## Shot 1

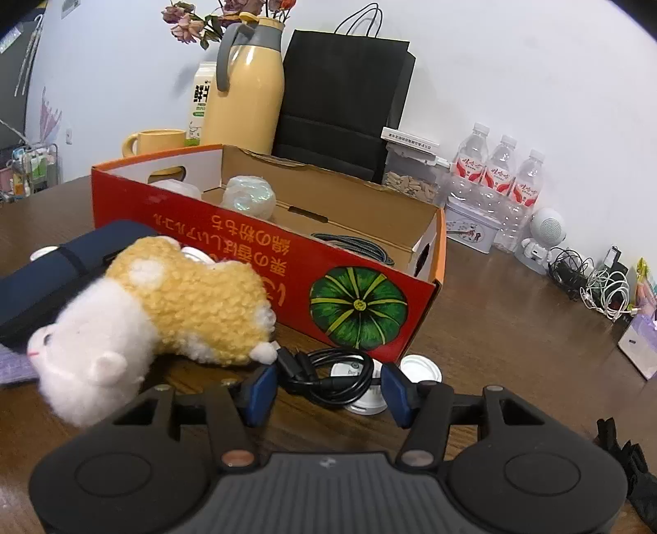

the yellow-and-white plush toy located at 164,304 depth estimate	13 cm
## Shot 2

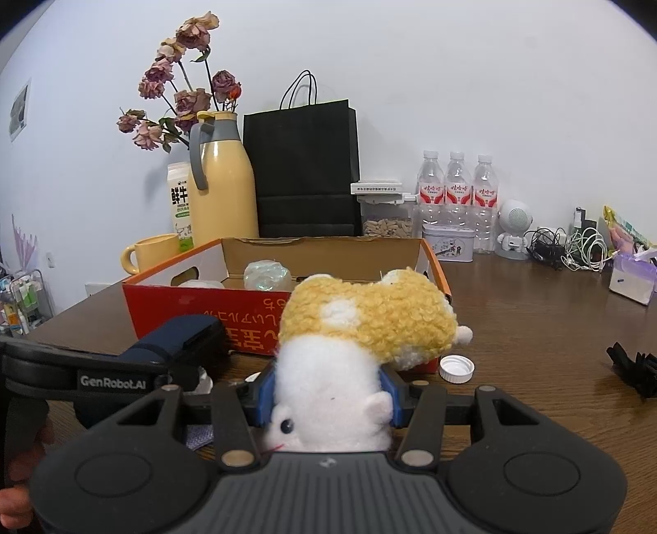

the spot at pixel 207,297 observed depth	25 cm
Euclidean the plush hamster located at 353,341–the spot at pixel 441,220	58 cm
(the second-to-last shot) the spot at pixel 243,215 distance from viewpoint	18 cm
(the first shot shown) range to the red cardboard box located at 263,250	18 cm
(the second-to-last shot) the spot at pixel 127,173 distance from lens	26 cm
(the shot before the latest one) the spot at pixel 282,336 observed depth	20 cm
